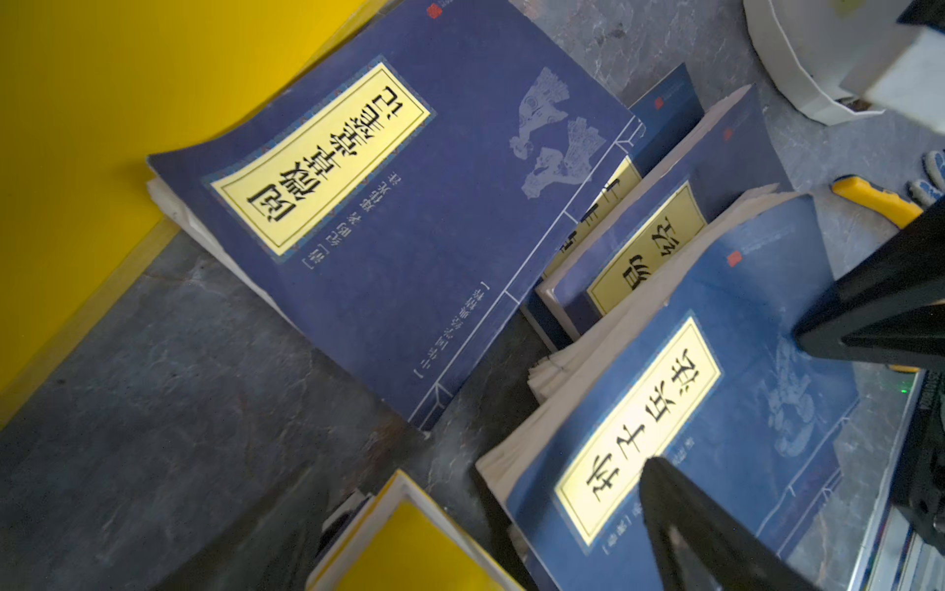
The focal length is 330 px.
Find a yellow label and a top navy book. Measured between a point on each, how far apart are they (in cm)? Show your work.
Yellow label: pixel (287, 189), depth ≈ 13.3 cm
Top navy book: pixel (395, 200), depth ≈ 14.5 cm
Offset across the image ≈ 4.1 cm
Depth offset = 14.5 − 13.3 = 1.2 cm
Total distance = √(offset across the image² + depth offset²) = √(4.1² + 1.2²) = 4.3 cm
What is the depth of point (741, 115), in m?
0.200
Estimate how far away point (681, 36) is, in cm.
24.1
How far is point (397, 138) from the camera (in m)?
0.150
